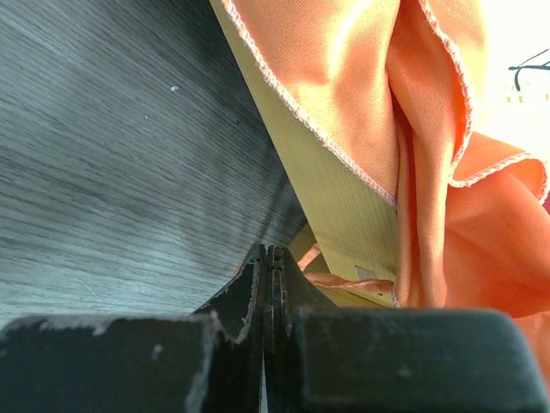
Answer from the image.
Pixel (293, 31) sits 4 inches from the camera.
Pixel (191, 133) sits 7 inches from the camera.
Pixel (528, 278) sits 4 inches from the camera.
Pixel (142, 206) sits 7 inches from the camera.
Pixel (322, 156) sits 5 inches from the camera.
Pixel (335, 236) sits 7 inches from the camera.
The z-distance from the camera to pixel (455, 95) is 4 inches.
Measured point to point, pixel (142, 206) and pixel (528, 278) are 6 inches apart.
